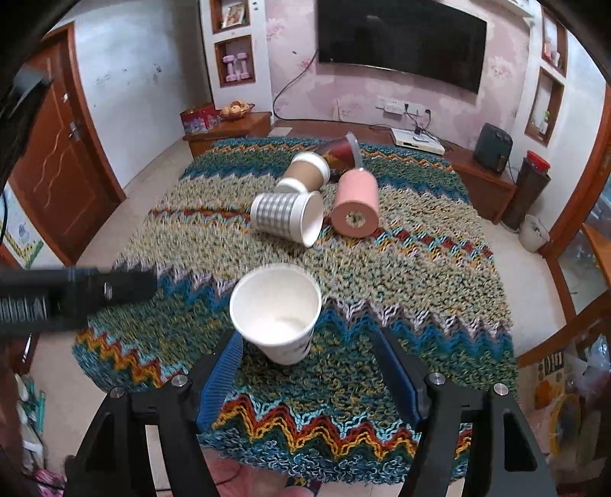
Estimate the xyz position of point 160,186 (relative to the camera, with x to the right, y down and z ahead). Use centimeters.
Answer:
(-130.7, -73.1, 167.8)

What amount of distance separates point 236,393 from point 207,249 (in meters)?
0.212

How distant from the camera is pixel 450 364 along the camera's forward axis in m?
0.217

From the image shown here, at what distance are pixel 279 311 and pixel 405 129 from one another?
1.650 m

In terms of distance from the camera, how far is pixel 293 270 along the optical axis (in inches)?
7.86

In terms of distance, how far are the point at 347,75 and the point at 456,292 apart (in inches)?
61.76

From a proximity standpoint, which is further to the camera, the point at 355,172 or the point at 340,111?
the point at 340,111

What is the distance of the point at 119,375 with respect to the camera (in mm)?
211

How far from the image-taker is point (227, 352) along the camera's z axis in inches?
3.54

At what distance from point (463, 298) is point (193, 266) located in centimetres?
37.9

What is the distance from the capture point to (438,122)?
4.036 ft

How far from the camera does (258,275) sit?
0.200 metres

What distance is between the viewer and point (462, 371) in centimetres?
20.8

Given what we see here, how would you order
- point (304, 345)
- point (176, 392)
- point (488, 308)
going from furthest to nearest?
point (488, 308), point (304, 345), point (176, 392)

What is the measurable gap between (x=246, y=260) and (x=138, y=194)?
82.44 inches

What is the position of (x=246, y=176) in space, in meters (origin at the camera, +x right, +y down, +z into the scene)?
(-0.130, -0.194, 0.450)

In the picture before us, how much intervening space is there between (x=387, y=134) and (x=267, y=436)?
162.3 cm

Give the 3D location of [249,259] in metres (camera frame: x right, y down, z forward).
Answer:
(-0.082, -0.014, 0.316)

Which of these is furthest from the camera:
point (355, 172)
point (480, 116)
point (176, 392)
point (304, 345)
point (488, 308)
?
point (480, 116)

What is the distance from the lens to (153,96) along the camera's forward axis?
4.881ft

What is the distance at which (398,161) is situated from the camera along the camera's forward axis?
474mm

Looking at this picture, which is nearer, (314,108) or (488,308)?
(488,308)

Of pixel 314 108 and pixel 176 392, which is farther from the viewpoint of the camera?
pixel 314 108
